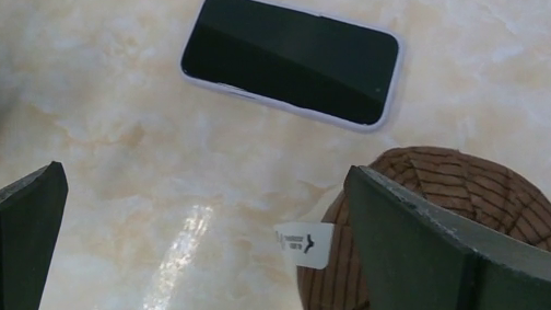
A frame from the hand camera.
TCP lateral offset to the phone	Right 69mm.
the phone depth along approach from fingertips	162mm.
